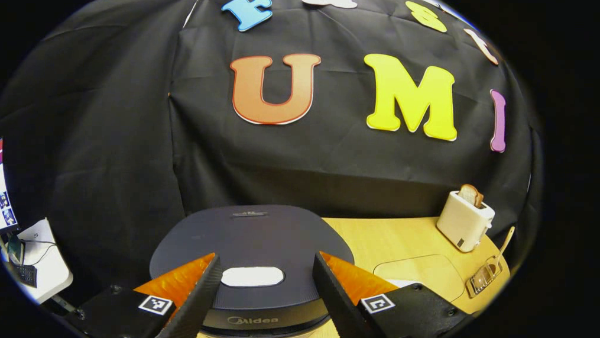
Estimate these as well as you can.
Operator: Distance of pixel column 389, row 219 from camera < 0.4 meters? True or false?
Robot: False.
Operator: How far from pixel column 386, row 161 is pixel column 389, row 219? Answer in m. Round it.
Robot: About 0.25 meters apart.
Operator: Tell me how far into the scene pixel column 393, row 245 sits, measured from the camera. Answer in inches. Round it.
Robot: About 18 inches from the camera.
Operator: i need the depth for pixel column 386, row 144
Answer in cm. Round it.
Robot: Maybe 53 centimeters.
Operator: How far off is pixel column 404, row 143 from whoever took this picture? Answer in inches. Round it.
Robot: Depth: 20 inches.
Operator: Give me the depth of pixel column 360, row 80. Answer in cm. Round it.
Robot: Around 50 centimeters.
